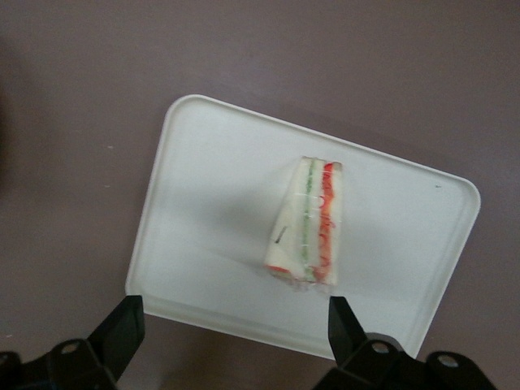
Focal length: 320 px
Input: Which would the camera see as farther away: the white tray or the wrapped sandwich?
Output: Of the white tray and the wrapped sandwich, the camera is farther from the white tray.
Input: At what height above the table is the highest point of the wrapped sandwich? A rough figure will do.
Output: Measured up from the table, the highest point of the wrapped sandwich is at 0.10 meters.
